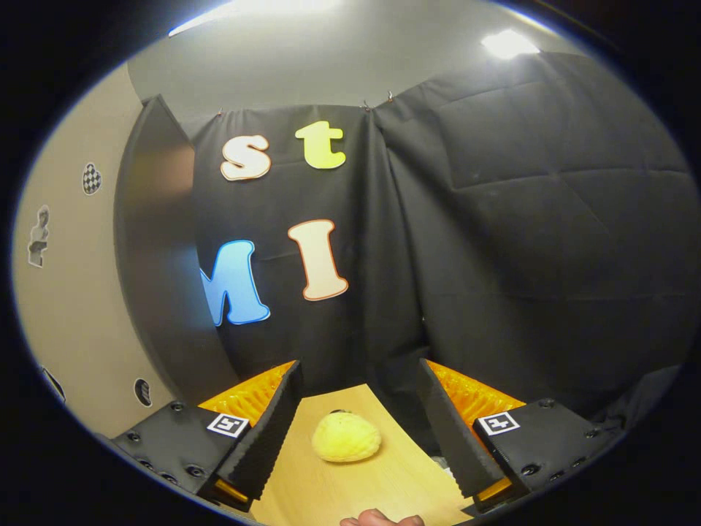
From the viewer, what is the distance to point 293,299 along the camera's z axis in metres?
0.749

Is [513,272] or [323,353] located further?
[323,353]

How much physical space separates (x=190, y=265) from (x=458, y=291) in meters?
0.702

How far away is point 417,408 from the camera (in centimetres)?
71.2

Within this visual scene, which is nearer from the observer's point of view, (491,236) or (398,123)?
(491,236)

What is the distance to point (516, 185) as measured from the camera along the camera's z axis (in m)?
0.448

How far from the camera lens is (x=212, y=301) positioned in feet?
2.051

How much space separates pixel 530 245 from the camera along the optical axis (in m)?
0.440

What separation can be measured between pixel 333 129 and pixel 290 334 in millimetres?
920

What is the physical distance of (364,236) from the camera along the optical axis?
2.758 feet

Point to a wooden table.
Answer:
(329, 489)

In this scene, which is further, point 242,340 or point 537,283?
point 242,340

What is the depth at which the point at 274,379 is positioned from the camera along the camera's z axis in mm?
116

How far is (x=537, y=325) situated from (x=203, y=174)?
1119 mm

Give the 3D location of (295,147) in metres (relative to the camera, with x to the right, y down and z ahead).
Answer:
(-0.213, -0.496, 0.772)

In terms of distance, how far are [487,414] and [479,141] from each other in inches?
28.20

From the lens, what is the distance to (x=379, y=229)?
835mm

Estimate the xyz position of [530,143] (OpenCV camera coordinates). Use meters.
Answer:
(0.456, -0.355, 0.387)
